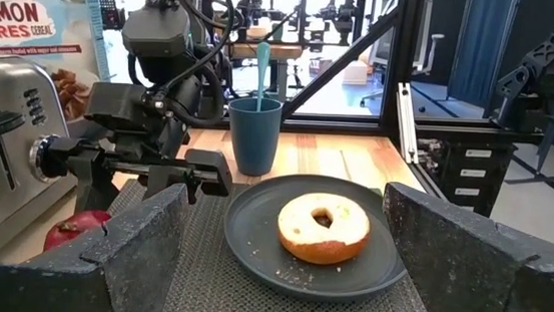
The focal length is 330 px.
Any idea how wide the bagel seen at <335, 237> is, in mm? Answer in JSON. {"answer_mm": 91}
Can you tell how far the red fruit seen at <85, 220> is from the camera, in mm? Answer in JSON. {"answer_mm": 249}
